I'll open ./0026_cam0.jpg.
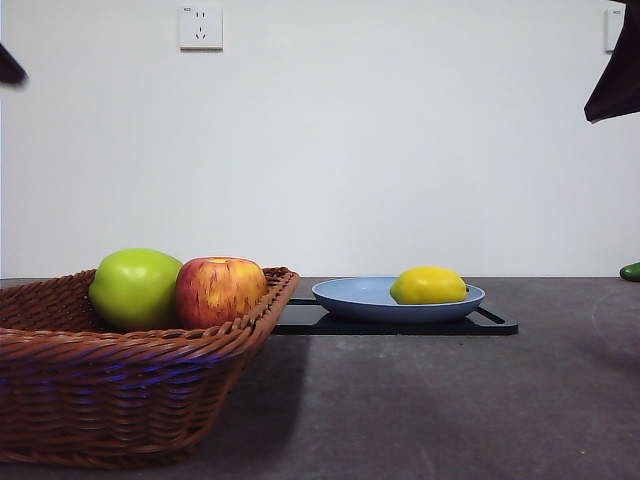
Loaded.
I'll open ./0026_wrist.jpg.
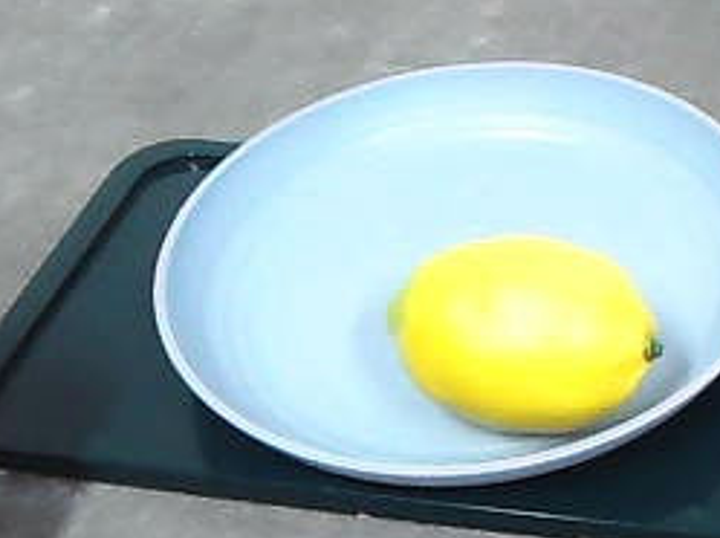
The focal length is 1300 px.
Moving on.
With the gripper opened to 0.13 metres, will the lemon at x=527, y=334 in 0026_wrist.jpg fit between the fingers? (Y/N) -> Y
